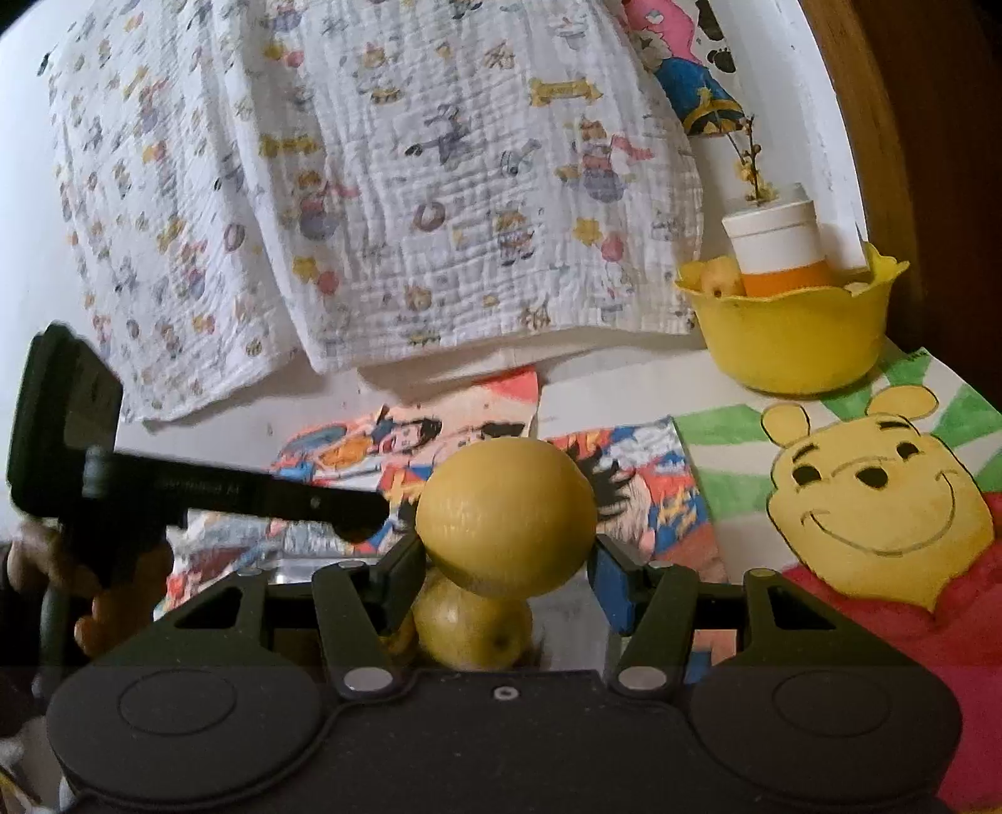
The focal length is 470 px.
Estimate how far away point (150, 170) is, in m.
0.458
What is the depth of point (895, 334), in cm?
31.8
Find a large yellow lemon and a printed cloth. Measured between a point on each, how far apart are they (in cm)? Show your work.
Large yellow lemon: at (506, 515), depth ≈ 11.8 cm
Printed cloth: at (349, 182), depth ≈ 44.0 cm
Offset in the image plane ≈ 34.1 cm
Depth offset = 44.0 - 11.8 = 32.2 cm
Straight-line distance = √(offset in the image plane² + depth offset²) = √(34.1² + 32.2²) = 46.9 cm
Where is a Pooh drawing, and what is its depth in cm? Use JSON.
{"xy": [892, 532], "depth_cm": 18.4}
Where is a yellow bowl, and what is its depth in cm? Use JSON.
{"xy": [808, 340], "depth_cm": 28.2}
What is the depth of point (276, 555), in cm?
36.1
